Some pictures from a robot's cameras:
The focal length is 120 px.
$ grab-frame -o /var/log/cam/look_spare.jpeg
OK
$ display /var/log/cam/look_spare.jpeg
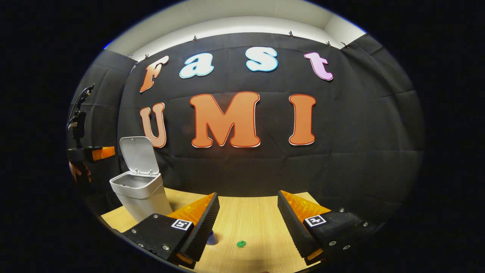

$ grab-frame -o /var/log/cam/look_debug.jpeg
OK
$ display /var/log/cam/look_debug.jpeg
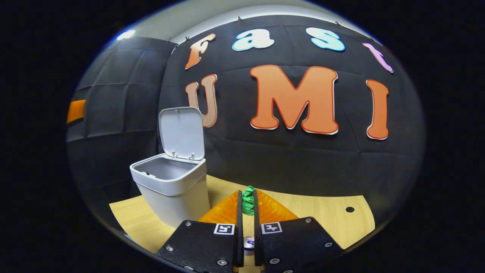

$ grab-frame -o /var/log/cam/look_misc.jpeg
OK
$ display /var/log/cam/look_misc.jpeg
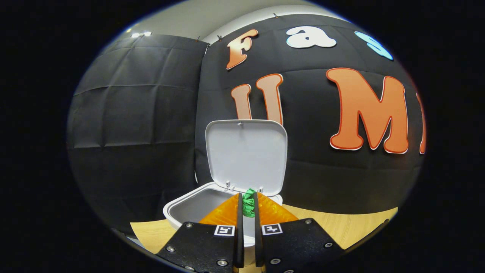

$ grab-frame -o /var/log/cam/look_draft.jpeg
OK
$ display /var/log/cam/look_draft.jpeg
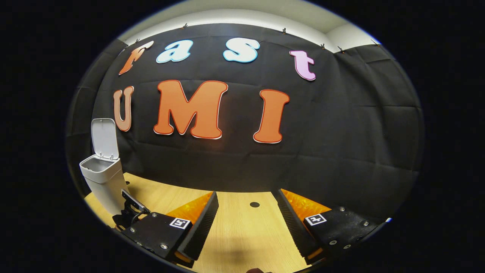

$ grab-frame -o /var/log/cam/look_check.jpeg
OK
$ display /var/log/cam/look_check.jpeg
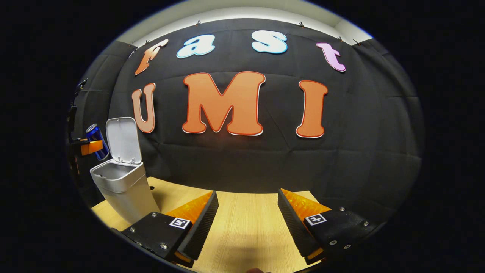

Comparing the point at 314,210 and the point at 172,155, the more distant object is the point at 172,155.
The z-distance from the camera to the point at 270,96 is 45.2 centimeters.
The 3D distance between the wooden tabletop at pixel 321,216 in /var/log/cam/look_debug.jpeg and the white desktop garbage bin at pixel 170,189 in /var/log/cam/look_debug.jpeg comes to 57.2 centimeters.
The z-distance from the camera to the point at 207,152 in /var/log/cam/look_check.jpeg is 53.3 centimeters.
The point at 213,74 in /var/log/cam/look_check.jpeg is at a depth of 44.4 centimeters.
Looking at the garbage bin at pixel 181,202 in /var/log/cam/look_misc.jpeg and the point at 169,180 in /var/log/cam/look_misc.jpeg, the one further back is the point at 169,180 in /var/log/cam/look_misc.jpeg.
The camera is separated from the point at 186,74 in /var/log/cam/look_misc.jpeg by 71.2 centimeters.
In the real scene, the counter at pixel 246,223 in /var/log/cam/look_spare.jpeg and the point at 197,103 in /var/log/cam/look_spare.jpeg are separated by 70.6 centimeters, point to point.
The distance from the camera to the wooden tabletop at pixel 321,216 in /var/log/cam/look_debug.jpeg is 33.0 centimeters.
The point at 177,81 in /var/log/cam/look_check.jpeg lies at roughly 45.8 centimeters from the camera.
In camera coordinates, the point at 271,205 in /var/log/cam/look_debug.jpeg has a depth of 10.1 centimeters.
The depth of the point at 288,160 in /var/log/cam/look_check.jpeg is 52.3 centimeters.
